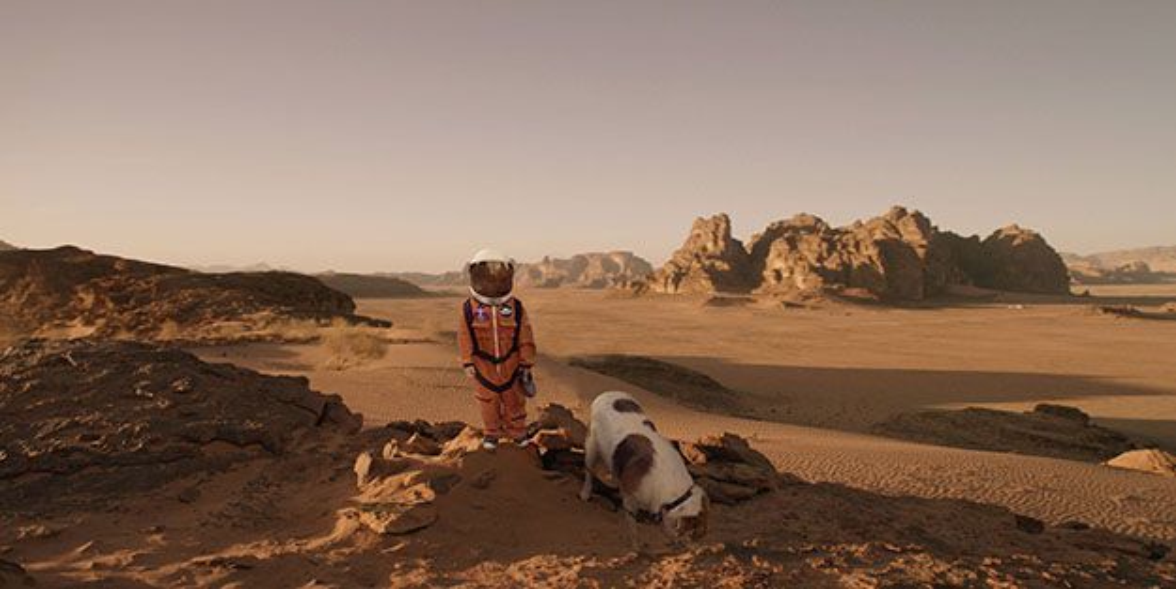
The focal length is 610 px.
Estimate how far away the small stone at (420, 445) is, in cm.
571.1
